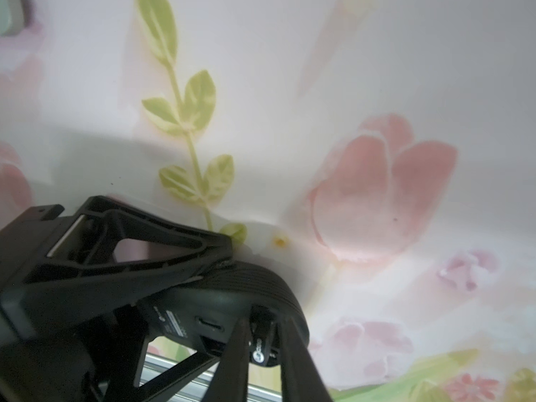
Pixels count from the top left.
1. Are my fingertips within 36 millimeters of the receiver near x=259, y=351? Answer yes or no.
Yes.
